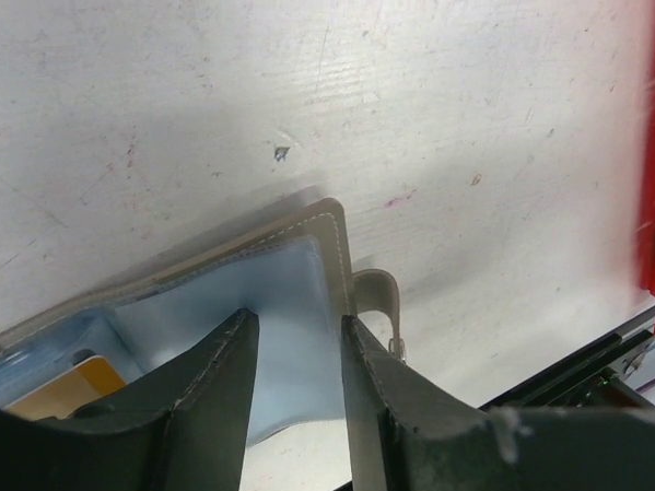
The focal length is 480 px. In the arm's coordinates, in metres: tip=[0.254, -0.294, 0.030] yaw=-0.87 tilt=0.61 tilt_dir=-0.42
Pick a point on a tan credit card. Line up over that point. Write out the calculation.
Tan credit card: pixel (92, 380)
Where the gripper would land: (285, 308)
Offset right in the image ~ -0.060 m
Offset up in the image ~ 0.003 m
Image right, in the arm's axes = (cos(yaw), sin(yaw)) = (cos(-0.87), sin(-0.87)) = (0.645, -0.764)
Image up, in the arm's axes = (-sin(yaw), cos(yaw)) = (0.764, 0.645)
Move = offset right * image right + offset up * image up = -0.060 * (0.645, -0.764) + 0.003 * (0.764, 0.645) = (-0.036, 0.048) m
New position = tip + move = (0.254, -0.294) + (-0.036, 0.048) = (0.218, -0.246) m
Length of the move = sqrt((-0.036)**2 + 0.048**2) = 0.060 m
Already lined up (within 0.02 m)? 0.060 >= 0.02, so no
